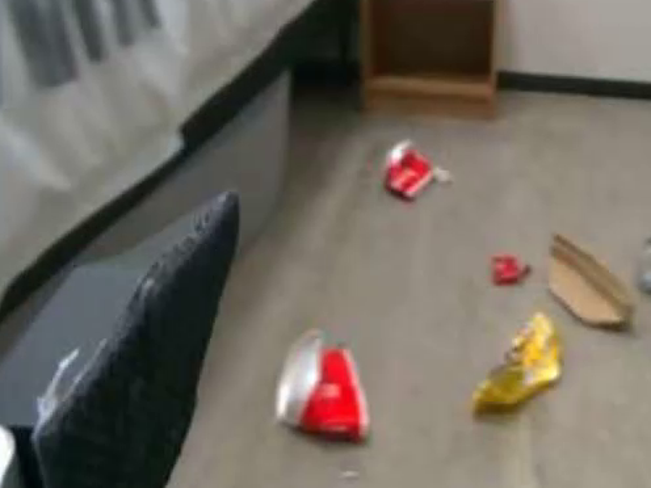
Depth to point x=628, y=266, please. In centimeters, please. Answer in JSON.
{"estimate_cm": 114}

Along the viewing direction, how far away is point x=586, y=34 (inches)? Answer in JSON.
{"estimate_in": 78}

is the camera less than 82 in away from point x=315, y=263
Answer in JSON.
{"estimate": true}

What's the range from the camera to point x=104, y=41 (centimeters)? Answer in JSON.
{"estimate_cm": 70}

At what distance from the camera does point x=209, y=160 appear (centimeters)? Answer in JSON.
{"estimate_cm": 111}

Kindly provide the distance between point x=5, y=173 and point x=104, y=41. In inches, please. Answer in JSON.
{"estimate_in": 7}

